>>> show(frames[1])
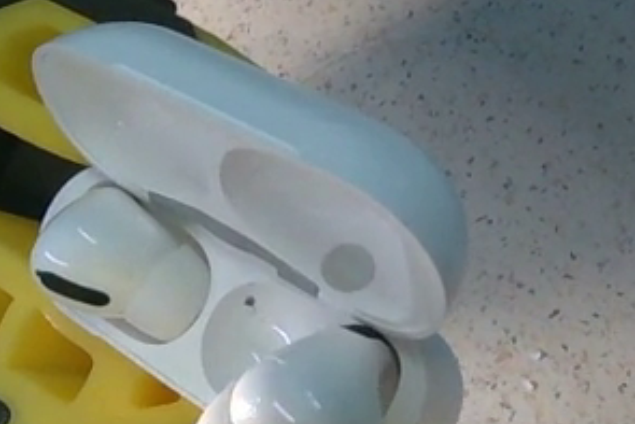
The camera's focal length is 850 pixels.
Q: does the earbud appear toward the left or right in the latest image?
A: left
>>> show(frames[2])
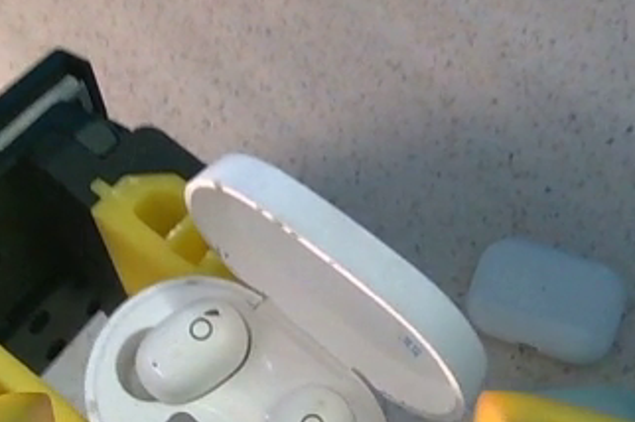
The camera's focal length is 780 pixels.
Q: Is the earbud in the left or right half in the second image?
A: left
